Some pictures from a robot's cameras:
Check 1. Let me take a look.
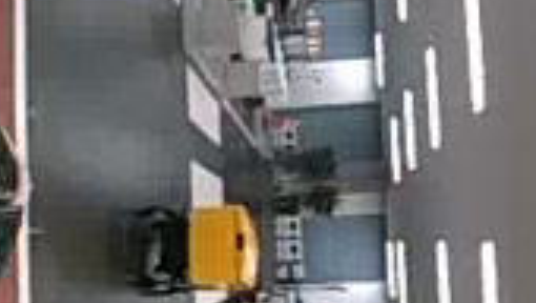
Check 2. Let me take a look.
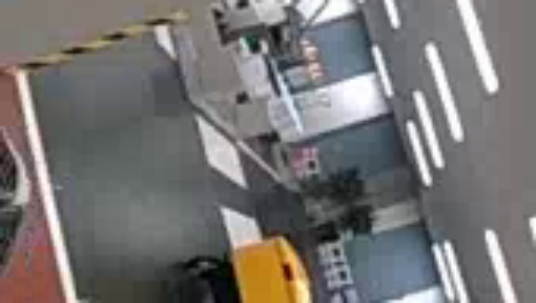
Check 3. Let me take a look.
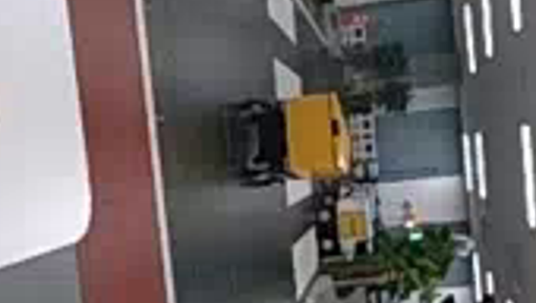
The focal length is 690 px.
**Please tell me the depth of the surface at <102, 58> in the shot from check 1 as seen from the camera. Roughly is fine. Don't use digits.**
thirteen feet

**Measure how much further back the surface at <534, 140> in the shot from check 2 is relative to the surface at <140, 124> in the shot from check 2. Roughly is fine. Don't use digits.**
two feet

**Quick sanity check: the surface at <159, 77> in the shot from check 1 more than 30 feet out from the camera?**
no

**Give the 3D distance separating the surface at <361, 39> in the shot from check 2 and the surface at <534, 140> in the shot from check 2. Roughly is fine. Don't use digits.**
thirty-one feet

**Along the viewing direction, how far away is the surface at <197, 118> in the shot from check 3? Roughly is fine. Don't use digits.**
thirteen feet

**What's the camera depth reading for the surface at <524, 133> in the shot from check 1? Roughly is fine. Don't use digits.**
sixteen feet

